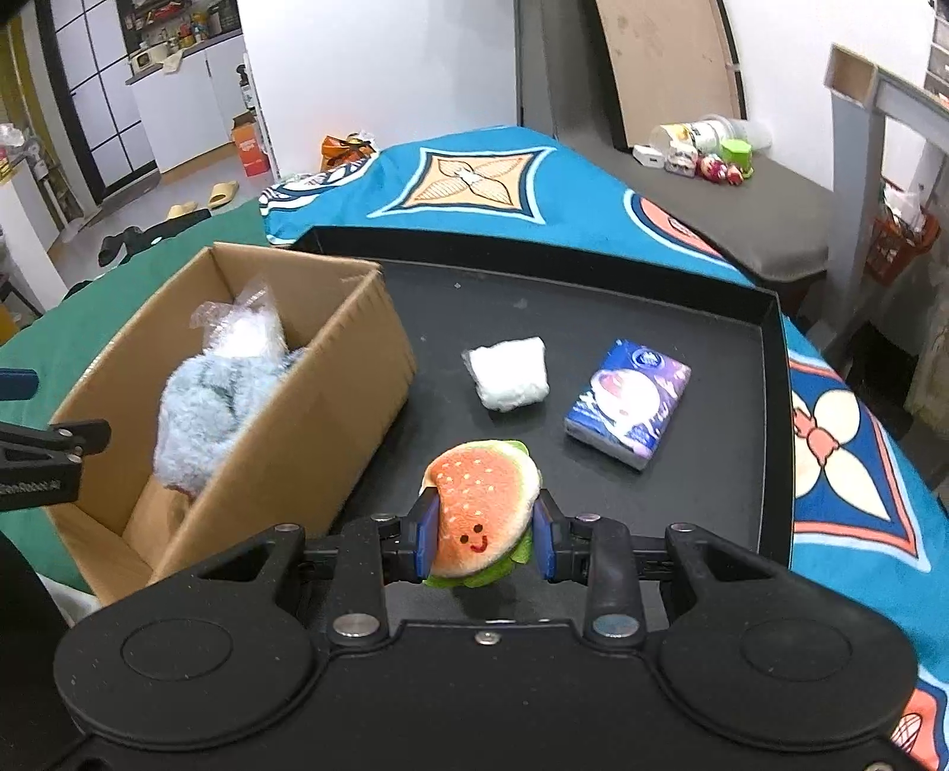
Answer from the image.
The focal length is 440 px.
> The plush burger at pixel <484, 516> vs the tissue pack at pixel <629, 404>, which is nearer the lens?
the plush burger
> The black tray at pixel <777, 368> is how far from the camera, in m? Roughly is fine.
approx. 0.25 m
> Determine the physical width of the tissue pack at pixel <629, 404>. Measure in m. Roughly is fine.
approx. 0.05 m
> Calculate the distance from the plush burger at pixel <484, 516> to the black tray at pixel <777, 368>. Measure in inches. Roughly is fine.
approx. 9 in
